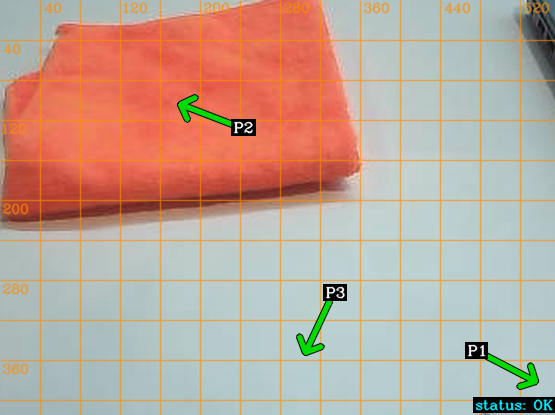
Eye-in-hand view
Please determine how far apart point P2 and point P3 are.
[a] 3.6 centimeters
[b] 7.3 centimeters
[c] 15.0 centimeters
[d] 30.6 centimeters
[c] 15.0 centimeters
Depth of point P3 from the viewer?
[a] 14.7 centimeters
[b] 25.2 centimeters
[b] 25.2 centimeters
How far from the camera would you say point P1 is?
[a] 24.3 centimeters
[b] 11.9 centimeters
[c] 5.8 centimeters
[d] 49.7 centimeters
[a] 24.3 centimeters
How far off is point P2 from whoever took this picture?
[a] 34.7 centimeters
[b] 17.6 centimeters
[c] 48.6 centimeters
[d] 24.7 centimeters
[a] 34.7 centimeters
